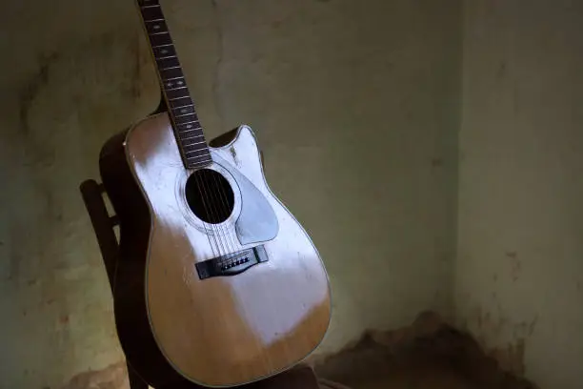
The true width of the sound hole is 0.1 metres.
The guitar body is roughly 0.4 metres across.
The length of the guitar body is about 0.5 metres.
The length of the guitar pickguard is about 0.2 metres.
